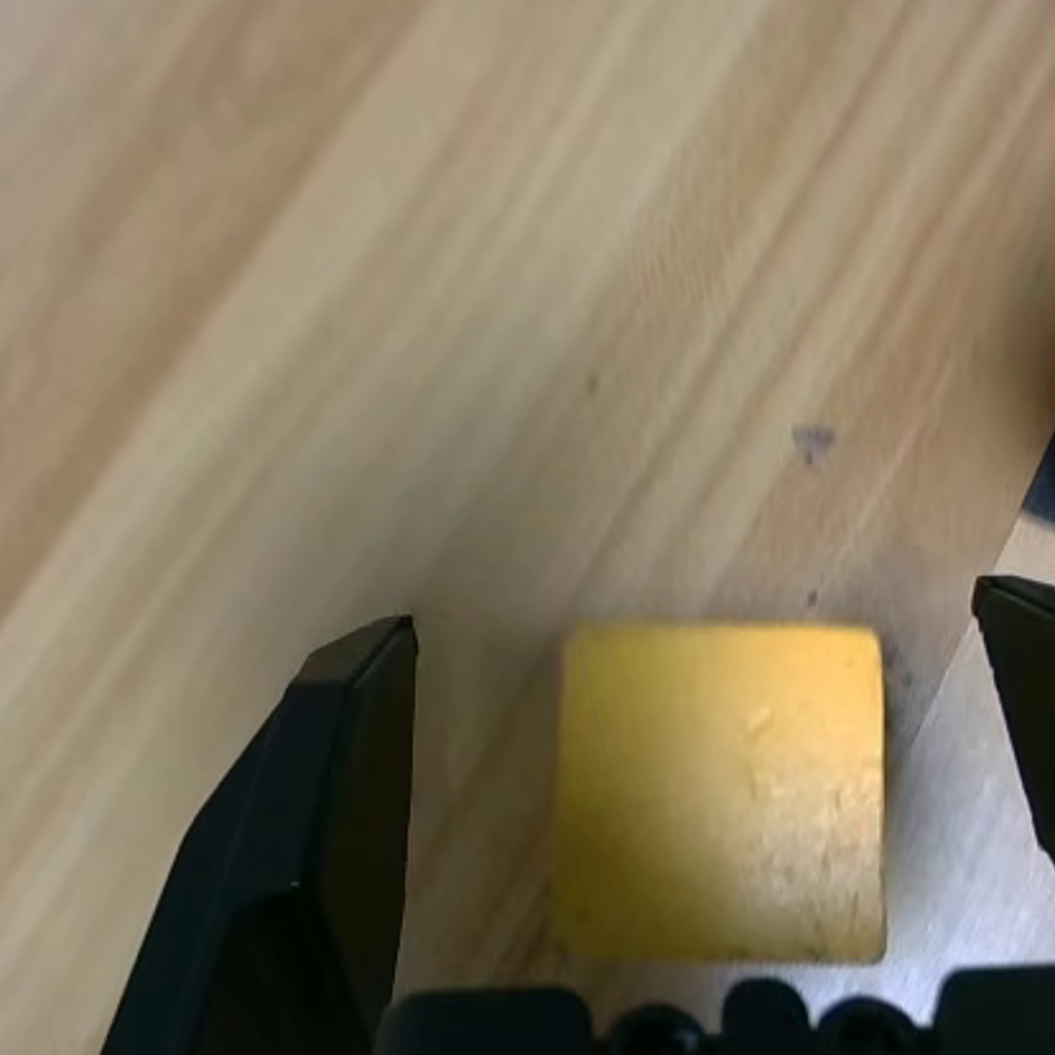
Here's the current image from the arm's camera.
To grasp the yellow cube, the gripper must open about 0.039 metres.
